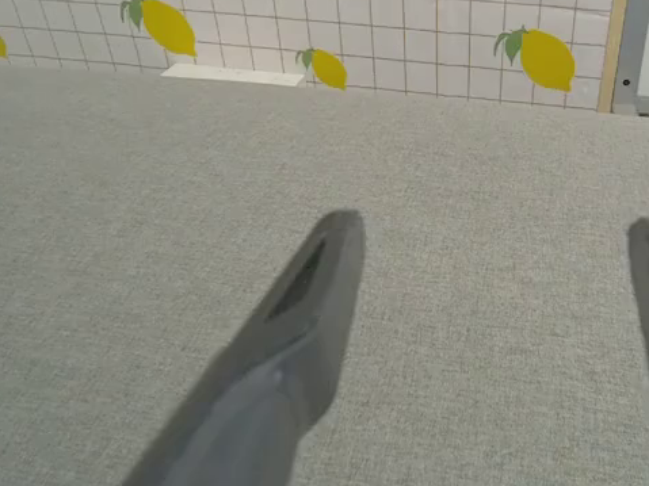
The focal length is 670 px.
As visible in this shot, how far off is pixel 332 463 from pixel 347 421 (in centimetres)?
1.7

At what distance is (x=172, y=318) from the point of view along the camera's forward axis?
0.312 metres

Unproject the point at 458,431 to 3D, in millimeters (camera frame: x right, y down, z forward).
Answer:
(50, 70, 251)

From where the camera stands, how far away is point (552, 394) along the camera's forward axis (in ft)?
0.842

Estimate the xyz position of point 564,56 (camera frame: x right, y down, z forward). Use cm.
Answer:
(34.2, -26.8, 90.2)

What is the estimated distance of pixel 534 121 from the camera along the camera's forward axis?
43.3 cm

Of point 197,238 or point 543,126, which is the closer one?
point 197,238

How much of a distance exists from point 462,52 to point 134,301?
2.477 ft

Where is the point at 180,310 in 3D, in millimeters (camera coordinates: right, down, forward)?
(-60, 29, 315)

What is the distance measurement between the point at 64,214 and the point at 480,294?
22.2 cm

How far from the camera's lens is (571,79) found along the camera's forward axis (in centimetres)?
91.9

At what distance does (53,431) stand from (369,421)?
11.5 cm

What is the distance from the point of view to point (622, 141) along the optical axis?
413 mm

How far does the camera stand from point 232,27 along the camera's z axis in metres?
1.062

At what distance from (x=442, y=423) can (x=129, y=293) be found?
0.155 meters

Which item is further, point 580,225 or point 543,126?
point 543,126

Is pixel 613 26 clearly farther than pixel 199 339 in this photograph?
Yes

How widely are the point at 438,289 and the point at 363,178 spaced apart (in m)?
0.104

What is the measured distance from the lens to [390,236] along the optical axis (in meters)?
0.340

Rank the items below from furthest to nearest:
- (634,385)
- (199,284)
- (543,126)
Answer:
(543,126) > (199,284) > (634,385)

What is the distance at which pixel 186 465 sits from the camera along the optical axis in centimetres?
7.0

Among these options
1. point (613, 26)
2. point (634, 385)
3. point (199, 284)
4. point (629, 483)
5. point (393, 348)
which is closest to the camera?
point (629, 483)

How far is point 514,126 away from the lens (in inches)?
16.86
